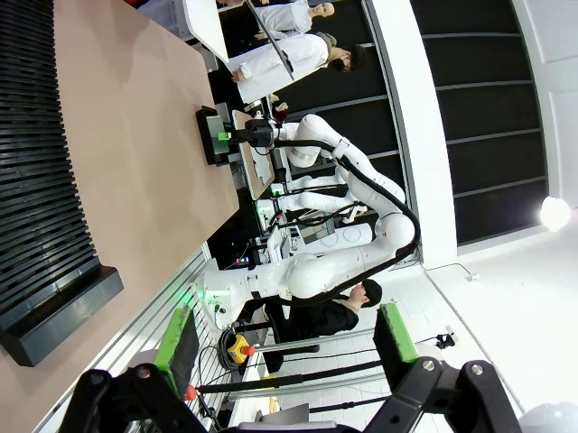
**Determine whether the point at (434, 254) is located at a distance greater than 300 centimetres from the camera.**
yes

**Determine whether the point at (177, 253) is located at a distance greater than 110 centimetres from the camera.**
no

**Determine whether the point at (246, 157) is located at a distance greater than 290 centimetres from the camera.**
no

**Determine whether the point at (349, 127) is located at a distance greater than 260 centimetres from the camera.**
yes

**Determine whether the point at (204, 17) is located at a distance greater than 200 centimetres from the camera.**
no

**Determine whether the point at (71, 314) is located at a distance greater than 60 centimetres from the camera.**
no

